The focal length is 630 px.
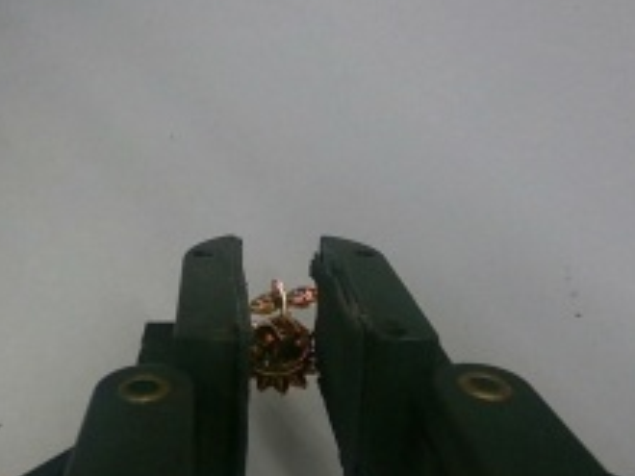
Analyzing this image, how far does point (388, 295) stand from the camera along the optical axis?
0.08 m

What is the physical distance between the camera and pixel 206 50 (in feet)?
0.57

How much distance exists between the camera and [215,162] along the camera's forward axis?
0.504ft

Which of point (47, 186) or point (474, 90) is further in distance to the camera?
point (474, 90)

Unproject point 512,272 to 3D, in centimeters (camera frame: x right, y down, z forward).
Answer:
(4.1, 0.8, 14.3)

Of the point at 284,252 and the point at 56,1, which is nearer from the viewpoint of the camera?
the point at 284,252

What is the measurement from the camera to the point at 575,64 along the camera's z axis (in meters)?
0.18

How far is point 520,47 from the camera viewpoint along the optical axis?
0.18m

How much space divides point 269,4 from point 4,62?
7.8cm

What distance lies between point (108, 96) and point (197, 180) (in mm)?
38

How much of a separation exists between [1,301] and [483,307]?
0.10 m

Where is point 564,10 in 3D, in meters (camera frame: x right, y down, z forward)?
(0.068, -0.063, 0.188)

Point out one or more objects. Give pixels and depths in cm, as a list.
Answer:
- small earring (281, 341): 9.4 cm

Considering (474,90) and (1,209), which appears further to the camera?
(474,90)

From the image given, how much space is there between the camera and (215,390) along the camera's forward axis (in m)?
0.07

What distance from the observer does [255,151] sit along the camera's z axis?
156 millimetres

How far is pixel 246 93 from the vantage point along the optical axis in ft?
0.55

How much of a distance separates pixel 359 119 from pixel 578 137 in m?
0.05
